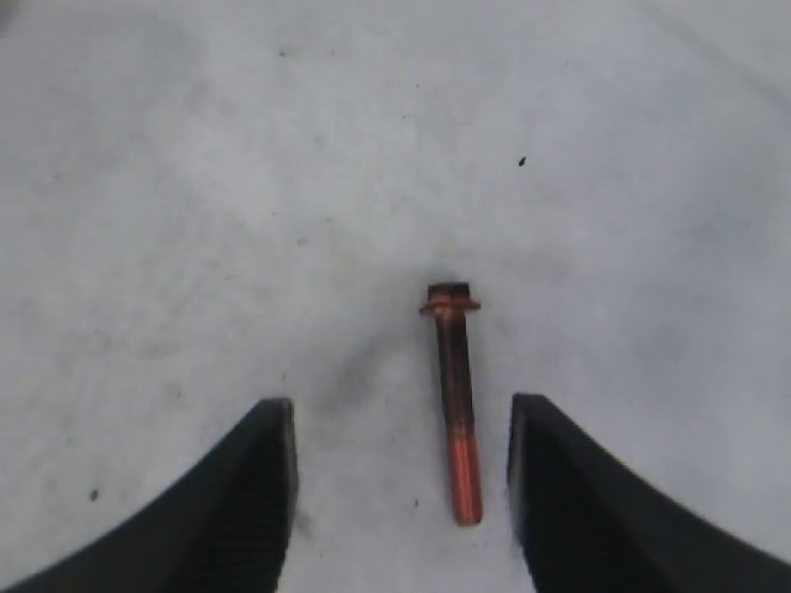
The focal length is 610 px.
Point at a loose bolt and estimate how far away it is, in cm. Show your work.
Location: (454, 395)
Edges: (450, 283), (453, 514)
Span in the image = √((453 − 450)² + (514 − 283)²) = 231 px
Real span ≈ 7.5 cm
Distance from the camera = focal length × real span / span in the image = 610 × 7.5 / 231 = 19.8 cm
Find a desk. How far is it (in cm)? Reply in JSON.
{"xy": [186, 185], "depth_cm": 20.4}
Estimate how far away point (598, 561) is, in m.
0.07
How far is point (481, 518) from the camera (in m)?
0.20
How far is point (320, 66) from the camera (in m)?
0.22
